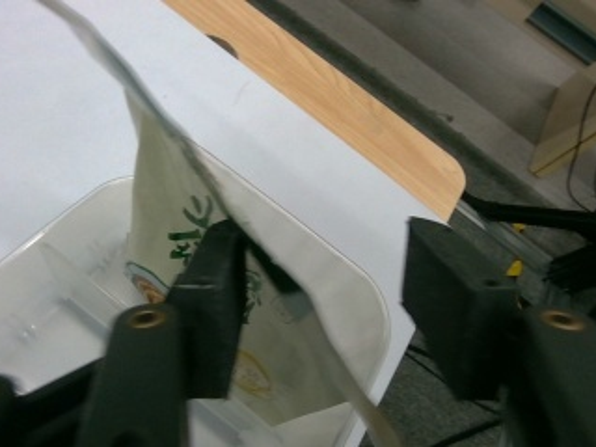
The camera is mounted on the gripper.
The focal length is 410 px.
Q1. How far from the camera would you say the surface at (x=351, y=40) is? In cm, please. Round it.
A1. Approximately 138 cm.

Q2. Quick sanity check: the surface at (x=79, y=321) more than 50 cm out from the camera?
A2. no

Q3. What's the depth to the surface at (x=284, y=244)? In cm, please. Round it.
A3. Somewhere near 18 cm.

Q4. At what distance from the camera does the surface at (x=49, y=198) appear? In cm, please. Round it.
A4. It's roughly 23 cm from the lens.

